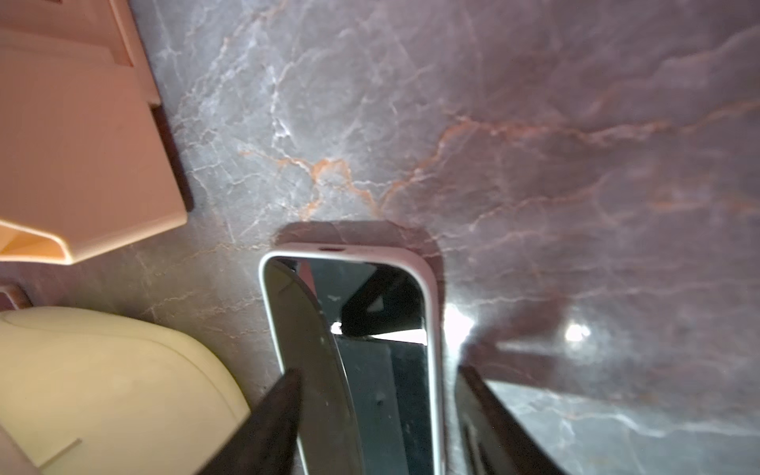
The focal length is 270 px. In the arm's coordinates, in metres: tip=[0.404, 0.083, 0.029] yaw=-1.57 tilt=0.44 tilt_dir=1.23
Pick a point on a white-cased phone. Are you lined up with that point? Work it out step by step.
White-cased phone: at (361, 296)
Going straight down, the gripper lands at: (388, 362)
Error right in the image ≈ -0.010 m
Error up in the image ≈ 0.026 m
Image right, in the arm's axes = (cos(yaw), sin(yaw)) = (cos(-1.57), sin(-1.57)) = (0.001, -1.000)
Image up, in the arm's axes = (-sin(yaw), cos(yaw)) = (1.000, 0.001)
Move = error right × image right + error up × image up = -0.010 × (0.001, -1.000) + 0.026 × (1.000, 0.001) = (0.026, 0.010) m
New position = tip + move = (0.404, 0.083) + (0.026, 0.010) = (0.430, 0.093) m
Distance to move = √(0.026² + 0.010²) = 0.028 m
Lined up (within 0.02 m)? 0.028 ≥ 0.02, so no
